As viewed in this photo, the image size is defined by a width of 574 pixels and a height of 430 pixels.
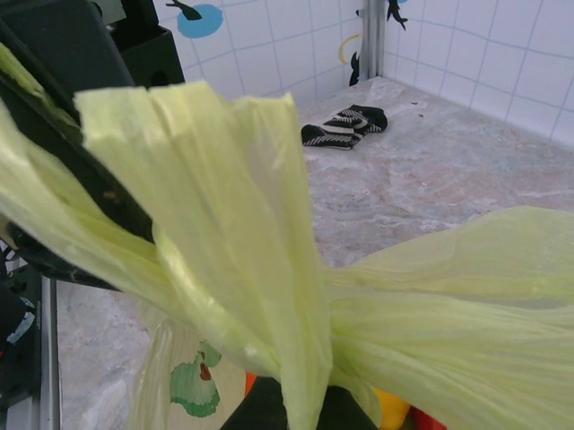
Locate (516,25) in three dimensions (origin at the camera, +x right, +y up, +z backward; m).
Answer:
(0.349, 0.294, -0.537)

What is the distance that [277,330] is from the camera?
74 millimetres

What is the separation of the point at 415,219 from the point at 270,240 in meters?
0.408

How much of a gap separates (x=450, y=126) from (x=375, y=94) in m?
0.191

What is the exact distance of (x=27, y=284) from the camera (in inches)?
17.14

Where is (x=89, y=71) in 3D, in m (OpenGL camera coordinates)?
(-0.048, 0.035, -0.084)

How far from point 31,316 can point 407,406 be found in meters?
0.404

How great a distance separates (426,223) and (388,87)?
0.420 m

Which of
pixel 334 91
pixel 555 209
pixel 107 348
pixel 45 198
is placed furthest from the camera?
pixel 334 91

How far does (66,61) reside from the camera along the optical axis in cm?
8.2

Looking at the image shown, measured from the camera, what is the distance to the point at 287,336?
0.243 ft

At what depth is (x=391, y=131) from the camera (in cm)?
61.0

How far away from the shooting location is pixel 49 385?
345mm

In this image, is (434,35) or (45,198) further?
(434,35)

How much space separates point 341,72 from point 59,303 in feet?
2.343

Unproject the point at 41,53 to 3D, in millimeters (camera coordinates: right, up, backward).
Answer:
(-57, 37, -80)

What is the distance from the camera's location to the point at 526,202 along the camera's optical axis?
0.440 m

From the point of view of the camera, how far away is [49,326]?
15.57 inches

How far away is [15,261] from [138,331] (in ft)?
0.812

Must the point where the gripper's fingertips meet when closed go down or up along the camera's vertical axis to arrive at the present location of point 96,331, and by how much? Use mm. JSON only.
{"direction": "down", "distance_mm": 94}

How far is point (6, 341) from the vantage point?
0.371 m

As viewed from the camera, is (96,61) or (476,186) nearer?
(96,61)

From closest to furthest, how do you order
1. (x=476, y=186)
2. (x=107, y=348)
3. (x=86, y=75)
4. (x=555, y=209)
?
(x=86, y=75) → (x=107, y=348) → (x=555, y=209) → (x=476, y=186)

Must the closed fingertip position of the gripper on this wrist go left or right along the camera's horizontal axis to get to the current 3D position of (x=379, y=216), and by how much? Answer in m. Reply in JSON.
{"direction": "right", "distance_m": 0.115}

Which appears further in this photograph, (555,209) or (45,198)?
(555,209)

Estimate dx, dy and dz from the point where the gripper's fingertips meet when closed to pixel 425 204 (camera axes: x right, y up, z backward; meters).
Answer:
(0.176, 0.049, -0.367)

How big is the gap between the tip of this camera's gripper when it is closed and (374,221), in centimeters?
37.4
